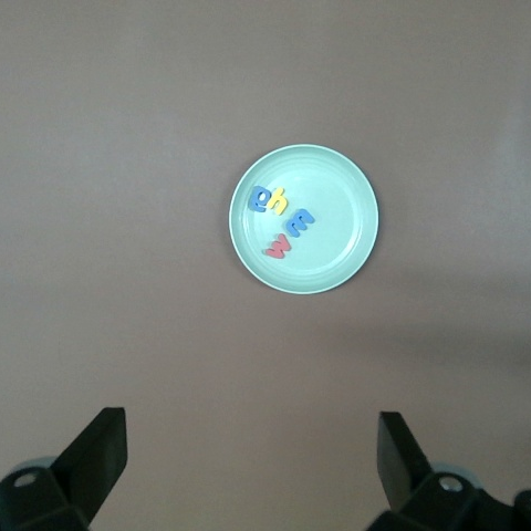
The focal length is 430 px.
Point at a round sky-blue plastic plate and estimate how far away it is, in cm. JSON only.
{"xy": [329, 193], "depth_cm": 58.8}
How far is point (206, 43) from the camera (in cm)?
57.6
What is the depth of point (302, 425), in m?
0.637
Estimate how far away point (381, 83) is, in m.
0.573
